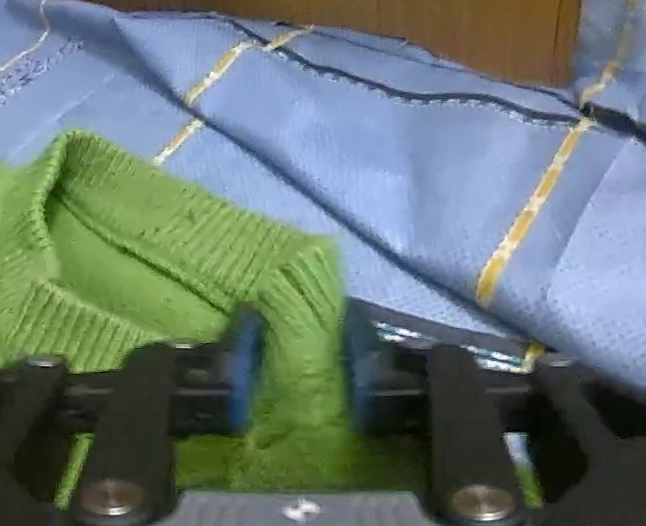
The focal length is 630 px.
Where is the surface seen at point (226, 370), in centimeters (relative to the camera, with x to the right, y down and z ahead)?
(-1.6, 1.7, 10.0)

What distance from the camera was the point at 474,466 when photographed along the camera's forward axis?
68 millimetres

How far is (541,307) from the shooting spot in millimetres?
132

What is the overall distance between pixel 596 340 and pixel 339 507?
0.079 m

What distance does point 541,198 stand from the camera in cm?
15.6

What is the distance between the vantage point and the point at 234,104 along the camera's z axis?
23.3 cm

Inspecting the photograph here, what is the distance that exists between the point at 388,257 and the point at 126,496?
116 mm

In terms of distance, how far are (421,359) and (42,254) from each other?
104mm

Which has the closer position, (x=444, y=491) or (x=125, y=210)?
(x=444, y=491)

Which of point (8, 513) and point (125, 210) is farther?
point (125, 210)

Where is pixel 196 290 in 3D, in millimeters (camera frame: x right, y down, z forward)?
(-30, 7, 148)

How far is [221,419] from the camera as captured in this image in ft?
0.314

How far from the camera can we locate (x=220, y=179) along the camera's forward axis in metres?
0.213

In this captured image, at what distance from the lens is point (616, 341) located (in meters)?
0.117

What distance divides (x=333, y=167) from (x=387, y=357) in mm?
108

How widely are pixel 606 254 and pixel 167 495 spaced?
0.110 meters

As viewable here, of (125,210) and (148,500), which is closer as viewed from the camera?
(148,500)

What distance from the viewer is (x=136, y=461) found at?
69 millimetres

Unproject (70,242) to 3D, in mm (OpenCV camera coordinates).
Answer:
(-71, -5, 168)

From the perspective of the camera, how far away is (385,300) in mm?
157

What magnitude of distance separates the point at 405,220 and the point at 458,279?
2.9cm
